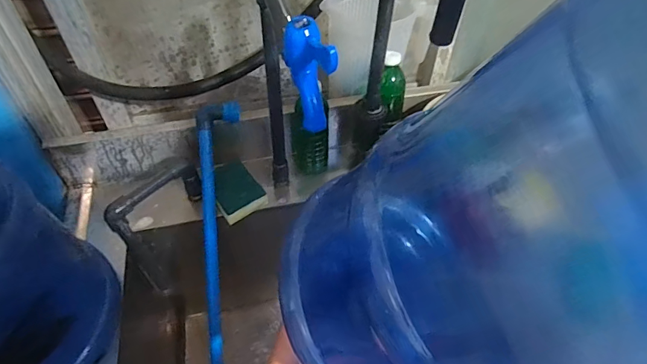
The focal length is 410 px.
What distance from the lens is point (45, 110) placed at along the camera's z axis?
28.06 inches

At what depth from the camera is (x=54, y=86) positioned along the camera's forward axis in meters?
0.746

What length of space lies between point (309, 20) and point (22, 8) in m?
0.770

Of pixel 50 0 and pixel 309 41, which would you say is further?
pixel 50 0

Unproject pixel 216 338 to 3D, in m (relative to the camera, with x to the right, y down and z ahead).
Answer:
(-0.183, 0.267, 0.699)

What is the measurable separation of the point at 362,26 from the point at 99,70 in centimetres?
46.4

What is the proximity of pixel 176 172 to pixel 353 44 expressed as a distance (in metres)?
0.346

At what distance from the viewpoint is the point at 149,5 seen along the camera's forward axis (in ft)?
2.236

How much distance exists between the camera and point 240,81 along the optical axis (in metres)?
0.828

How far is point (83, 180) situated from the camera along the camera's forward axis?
72.4cm

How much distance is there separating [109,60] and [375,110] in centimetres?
47.5

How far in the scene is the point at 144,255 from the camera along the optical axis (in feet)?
2.308

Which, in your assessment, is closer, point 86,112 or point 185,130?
point 185,130

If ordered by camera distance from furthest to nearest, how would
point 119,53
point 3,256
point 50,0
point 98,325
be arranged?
point 119,53 → point 50,0 → point 98,325 → point 3,256

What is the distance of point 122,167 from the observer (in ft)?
2.378

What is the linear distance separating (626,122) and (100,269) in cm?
56.8

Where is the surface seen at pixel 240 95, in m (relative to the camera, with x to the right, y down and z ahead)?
(-0.168, -0.176, 0.845)

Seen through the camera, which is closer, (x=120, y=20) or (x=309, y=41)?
(x=309, y=41)

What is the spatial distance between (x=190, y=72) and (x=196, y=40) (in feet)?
0.220

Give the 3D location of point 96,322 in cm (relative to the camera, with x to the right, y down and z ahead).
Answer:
(-27.3, 16.8, 49.3)

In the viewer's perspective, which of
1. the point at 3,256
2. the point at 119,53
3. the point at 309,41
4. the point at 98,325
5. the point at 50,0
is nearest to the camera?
the point at 309,41

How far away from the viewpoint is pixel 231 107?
0.676 meters

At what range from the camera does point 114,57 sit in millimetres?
730
